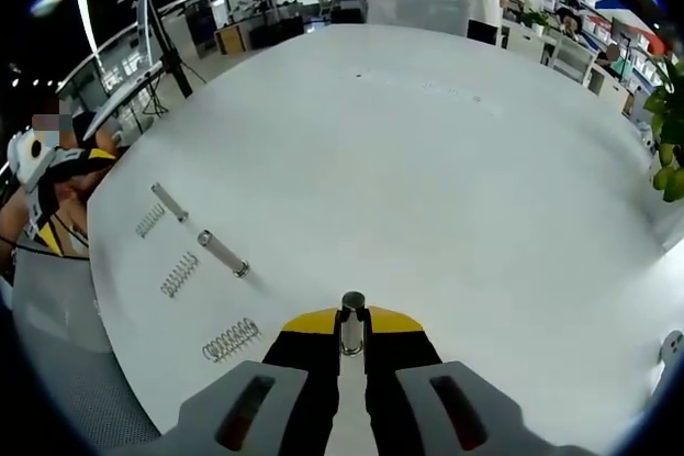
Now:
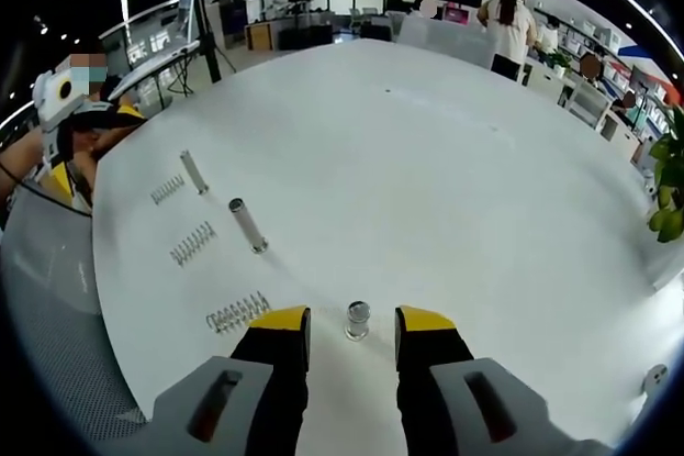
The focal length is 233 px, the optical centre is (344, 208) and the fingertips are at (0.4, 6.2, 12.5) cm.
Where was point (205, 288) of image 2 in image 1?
[196, 318]
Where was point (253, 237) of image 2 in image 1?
[232, 263]
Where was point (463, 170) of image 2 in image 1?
[448, 151]
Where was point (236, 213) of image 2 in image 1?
[207, 246]
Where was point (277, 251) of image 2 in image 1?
[258, 271]
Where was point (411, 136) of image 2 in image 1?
[388, 122]
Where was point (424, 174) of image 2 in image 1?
[405, 162]
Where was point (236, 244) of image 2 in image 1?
[218, 271]
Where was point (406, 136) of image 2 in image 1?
[383, 123]
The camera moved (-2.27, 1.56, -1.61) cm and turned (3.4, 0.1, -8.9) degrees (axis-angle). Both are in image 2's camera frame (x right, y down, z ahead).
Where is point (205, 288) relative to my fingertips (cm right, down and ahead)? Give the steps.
Same point in image 1: (196, 318)
Lens distortion: too large to triangulate
Depth by eye ≈ 16.8 cm
Right of the camera ≈ -12.1 cm
Down from the camera ≈ 7.0 cm
From the fingertips = (right, down, depth) - fingertips = (-12.1, 7.0, 16.8) - (0.4, 6.2, 12.5) = (-12.5, 0.8, 4.3) cm
Between the fingers? no
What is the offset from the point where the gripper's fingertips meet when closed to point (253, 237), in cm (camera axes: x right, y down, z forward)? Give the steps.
Same point in image 1: (232, 263)
Lens distortion: too large to triangulate
Depth by eye ≈ 18.0 cm
Right of the camera ≈ -7.5 cm
Down from the camera ≈ 2.4 cm
From the fingertips = (right, down, depth) - fingertips = (-7.5, 2.4, 18.0) - (0.4, 6.2, 12.5) = (-7.9, -3.8, 5.5) cm
Between the fingers? no
